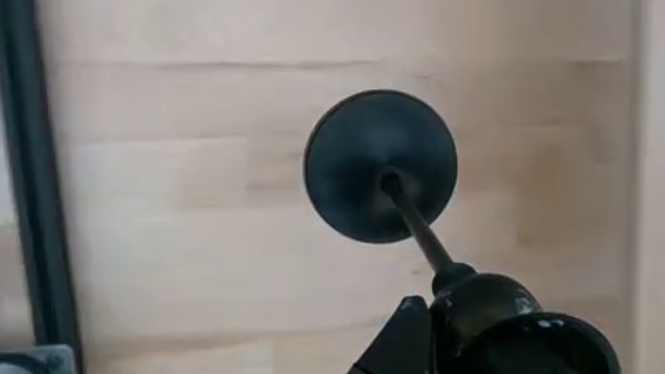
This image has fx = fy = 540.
Input: What is the depth value of point column 396, row 73?
a: 37.4 centimeters
b: 26.1 centimeters
Output: a
Input: What depth does the camera see point column 456, row 29 at?
a: 59.3 centimeters
b: 24.2 centimeters
c: 37.8 centimeters
Output: c
Input: Distance from point column 456, row 29 to point column 396, row 73?
a: 2.5 centimeters
b: 5.4 centimeters
c: 24.7 centimeters
d: 11.6 centimeters
Output: b
Input: Which one's further back, point column 652, row 278 or point column 369, row 10?
a: point column 369, row 10
b: point column 652, row 278
Output: a
Input: How far does point column 354, row 137 lie from the point of view of this shot?
a: 38.6 centimeters
b: 18.8 centimeters
Output: b
Input: Find the depth of point column 236, row 88.
a: 35.8 centimeters
b: 22.8 centimeters
Output: a
